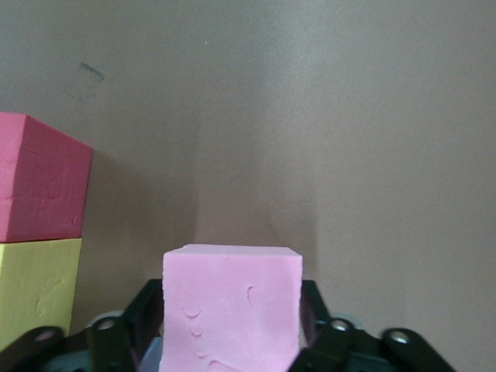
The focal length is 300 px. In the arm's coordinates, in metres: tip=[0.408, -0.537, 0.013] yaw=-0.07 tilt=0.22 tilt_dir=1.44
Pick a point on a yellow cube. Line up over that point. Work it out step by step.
Yellow cube: at (37, 287)
Going straight down, the gripper lands at: (231, 302)
Error right in the image ≈ -0.096 m
Error up in the image ≈ 0.013 m
Image right, in the arm's axes = (cos(yaw), sin(yaw)) = (cos(-0.07), sin(-0.07)) = (0.998, -0.070)
Image up, in the arm's axes = (-sin(yaw), cos(yaw)) = (0.070, 0.998)
Move = error right × image right + error up × image up = -0.096 × (0.998, -0.070) + 0.013 × (0.070, 0.998) = (-0.095, 0.020) m
New position = tip + move = (0.408, -0.537) + (-0.095, 0.020) = (0.313, -0.517) m
Length of the move = √((-0.095)² + 0.020²) = 0.097 m
Lined up to begin with (within 0.02 m)? 0.097 ≥ 0.02, so no
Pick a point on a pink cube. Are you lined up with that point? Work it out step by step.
Pink cube: at (232, 306)
Going straight down, the gripper lands at: (231, 302)
Error right in the image ≈ 0.003 m
Error up in the image ≈ 0.007 m
Image right, in the arm's axes = (cos(yaw), sin(yaw)) = (cos(-0.07), sin(-0.07)) = (0.998, -0.070)
Image up, in the arm's axes = (-sin(yaw), cos(yaw)) = (0.070, 0.998)
Move = error right × image right + error up × image up = 0.003 × (0.998, -0.070) + 0.007 × (0.070, 0.998) = (0.003, 0.007) m
New position = tip + move = (0.408, -0.537) + (0.003, 0.007) = (0.411, -0.530) m
Length of the move = √(0.003² + 0.007²) = 0.008 m
Lined up (within 0.02 m)? 0.008 < 0.02, so yes
